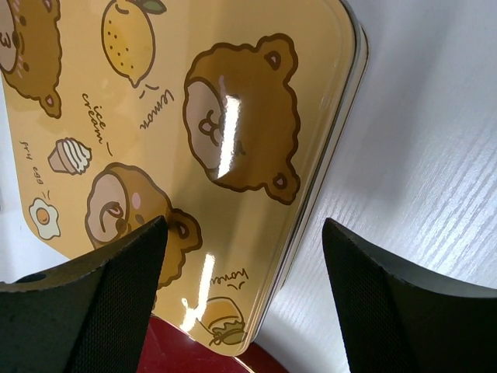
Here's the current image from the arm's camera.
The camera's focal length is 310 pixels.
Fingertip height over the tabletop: 0.045 m.
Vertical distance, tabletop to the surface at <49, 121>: 0.060 m.
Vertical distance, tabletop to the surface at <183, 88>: 0.060 m.
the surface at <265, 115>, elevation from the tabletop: 0.059 m.
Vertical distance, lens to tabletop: 0.164 m.
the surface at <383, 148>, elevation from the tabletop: 0.000 m.
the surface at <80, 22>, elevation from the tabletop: 0.060 m.
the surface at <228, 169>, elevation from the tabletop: 0.060 m.
